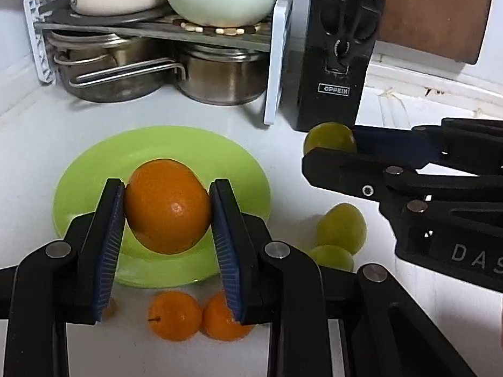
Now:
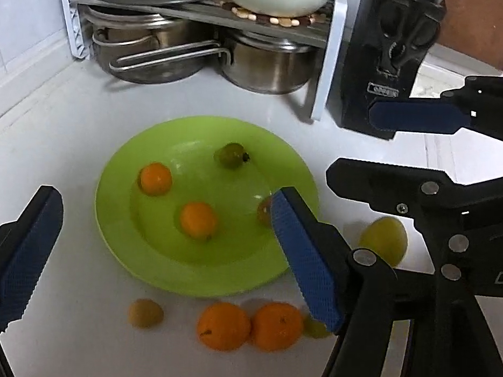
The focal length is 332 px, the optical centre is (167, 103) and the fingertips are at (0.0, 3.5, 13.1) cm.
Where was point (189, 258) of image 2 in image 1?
[146, 253]
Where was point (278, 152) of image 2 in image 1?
[234, 156]
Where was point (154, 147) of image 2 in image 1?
[113, 153]
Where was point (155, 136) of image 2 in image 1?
[114, 144]
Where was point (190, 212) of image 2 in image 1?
[143, 207]
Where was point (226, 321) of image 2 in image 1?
[175, 308]
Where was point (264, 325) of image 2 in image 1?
[216, 314]
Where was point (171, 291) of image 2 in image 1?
[125, 282]
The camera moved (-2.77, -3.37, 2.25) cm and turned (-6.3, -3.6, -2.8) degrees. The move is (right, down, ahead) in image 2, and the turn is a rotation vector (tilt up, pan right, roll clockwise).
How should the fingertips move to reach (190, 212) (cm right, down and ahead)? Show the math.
Match in image 1: (143, 207)
Lens distortion: small
Without the rotation = (143, 207) rotated by (6.3, 3.6, 2.8) degrees = (160, 167)
Shift in y = 167 − 212 = -45 px
Pixels from centre = 167 − 103 = 64 px
Depth = (focal length × move down − pixels from centre × move ahead) / shift = (332 × (-3.37) − 64 × 2.25) / (-45) = (-1118.84 − 144) / (-45) = -1262.84 / (-45) = 28.1 cm
Right of the camera ≈ 2.0 cm
Down from the camera ≈ 9.5 cm
Offset = (right, down, depth) − fingertips = (2.0, 9.5, 28.1) − (0.0, 3.5, 13.1) = (2.0, 6.0, 15.0) cm
Would closing now pinch that exact spot? no
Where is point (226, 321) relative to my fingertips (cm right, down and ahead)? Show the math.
Match in image 1: (175, 308)
Lens distortion: too large to triangulate
Depth ≈ 19.7 cm
Right of the camera ≈ 4.2 cm
Down from the camera ≈ 15.6 cm
Offset = (right, down, depth) − fingertips = (4.2, 15.6, 19.7) − (0.0, 3.5, 13.1) = (4.2, 12.1, 6.6) cm
Would closing now pinch that exact spot? no
